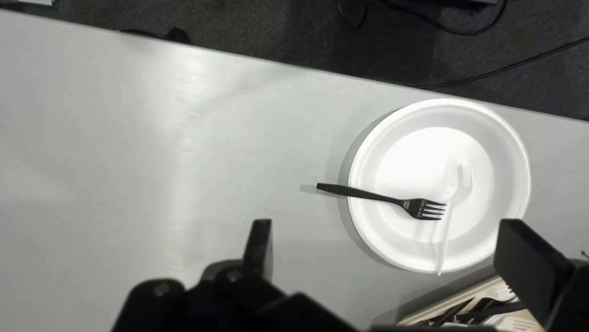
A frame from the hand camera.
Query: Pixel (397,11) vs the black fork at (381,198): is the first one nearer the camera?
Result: Nope.
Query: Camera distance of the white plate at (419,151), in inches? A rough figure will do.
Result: Roughly 21 inches from the viewpoint.
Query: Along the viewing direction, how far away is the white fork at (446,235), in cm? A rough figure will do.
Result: About 54 centimeters.
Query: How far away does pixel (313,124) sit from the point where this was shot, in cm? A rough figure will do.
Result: 52 centimeters.
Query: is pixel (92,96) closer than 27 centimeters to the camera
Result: Nope.
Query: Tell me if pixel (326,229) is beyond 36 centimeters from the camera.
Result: Yep.
